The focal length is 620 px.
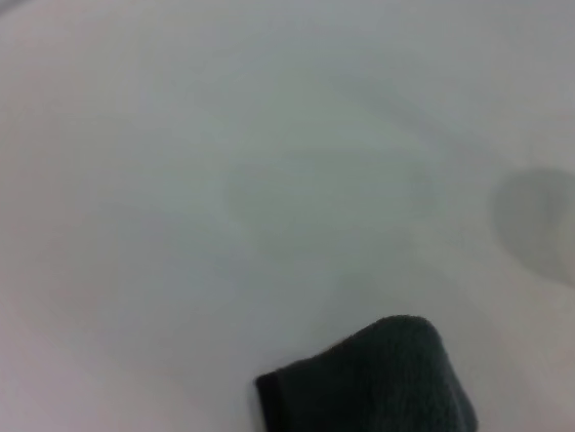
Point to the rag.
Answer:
(376, 393)

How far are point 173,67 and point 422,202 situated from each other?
0.147 m

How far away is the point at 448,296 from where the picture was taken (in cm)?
27.5

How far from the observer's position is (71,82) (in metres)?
0.311

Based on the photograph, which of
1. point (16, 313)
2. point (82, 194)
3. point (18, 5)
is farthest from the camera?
point (18, 5)

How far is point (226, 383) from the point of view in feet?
0.772

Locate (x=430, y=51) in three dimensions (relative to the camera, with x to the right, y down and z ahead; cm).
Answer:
(8.6, -9.8, 37.4)

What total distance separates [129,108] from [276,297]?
12.3cm

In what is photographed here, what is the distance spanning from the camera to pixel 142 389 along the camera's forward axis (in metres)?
0.229

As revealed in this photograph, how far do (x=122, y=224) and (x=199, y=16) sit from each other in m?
0.148

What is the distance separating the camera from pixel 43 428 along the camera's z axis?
215 mm

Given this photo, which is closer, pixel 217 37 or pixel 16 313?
pixel 16 313

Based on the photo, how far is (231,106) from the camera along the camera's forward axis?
12.59 inches

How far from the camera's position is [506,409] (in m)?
0.249

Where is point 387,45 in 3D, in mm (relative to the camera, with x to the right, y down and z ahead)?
(59, -101, 370)

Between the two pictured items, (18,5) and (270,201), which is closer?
(270,201)

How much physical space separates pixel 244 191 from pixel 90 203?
6.8 centimetres

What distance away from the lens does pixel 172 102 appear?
31.5cm
